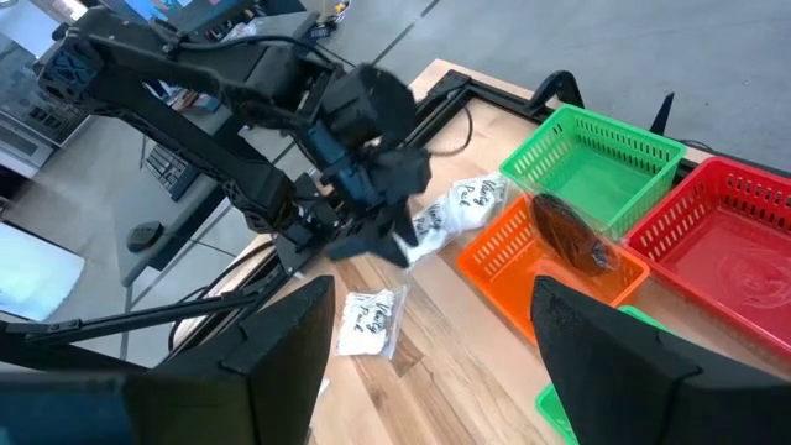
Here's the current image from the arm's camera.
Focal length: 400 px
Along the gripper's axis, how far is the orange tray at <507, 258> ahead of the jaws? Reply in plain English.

319 mm more.

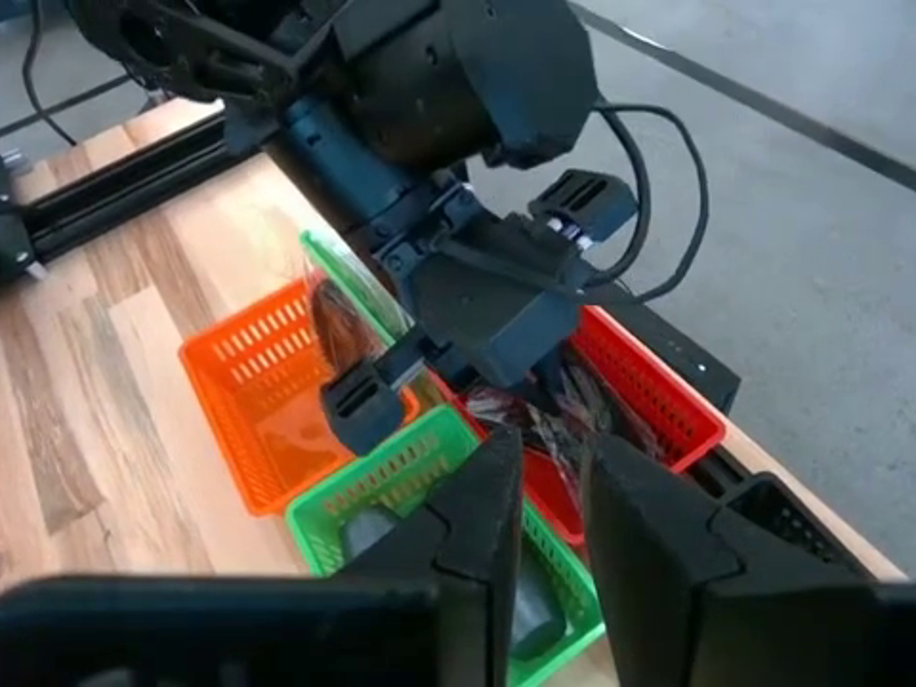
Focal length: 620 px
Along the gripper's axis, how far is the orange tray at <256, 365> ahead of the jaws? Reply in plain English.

323 mm more.

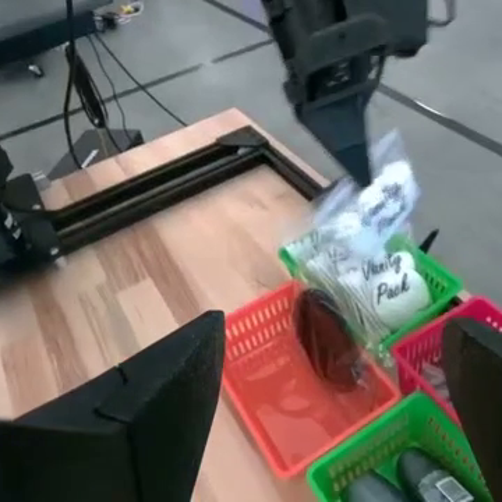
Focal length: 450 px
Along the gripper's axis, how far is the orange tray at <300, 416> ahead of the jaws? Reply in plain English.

229 mm more.

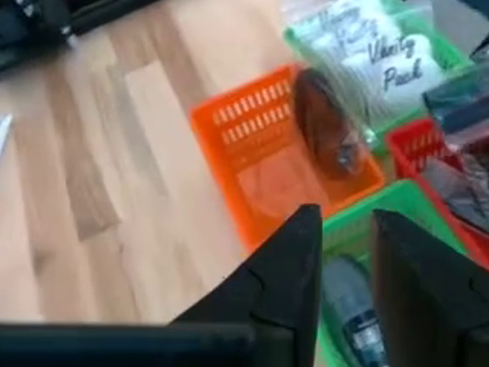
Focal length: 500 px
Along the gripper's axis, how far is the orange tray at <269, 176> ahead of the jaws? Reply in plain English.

309 mm more.

